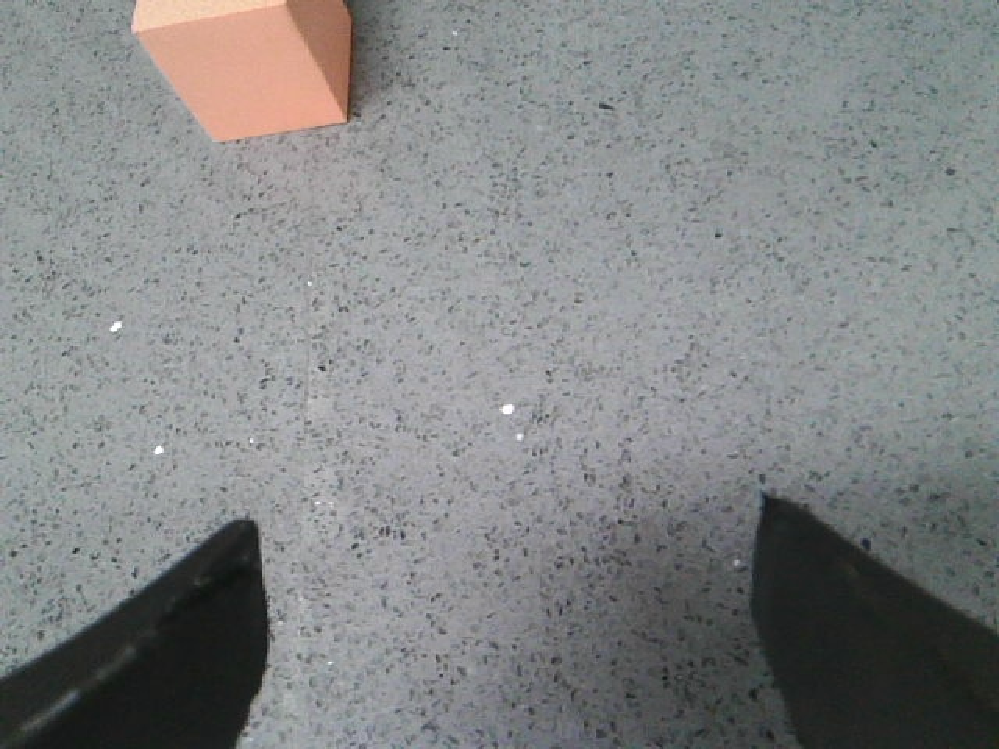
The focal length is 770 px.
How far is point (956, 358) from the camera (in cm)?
24.7
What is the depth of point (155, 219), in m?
0.324
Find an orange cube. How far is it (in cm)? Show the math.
Location: (258, 66)
Endpoints: (159, 70), (348, 70)
Size in the image = 348 - 159 = 189 px
Real size ≈ 7.5 cm
Distance from the camera = focal length × real size / size in the image = 770 × 7.5 / 189 = 30.6 cm
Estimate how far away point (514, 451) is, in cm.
25.7
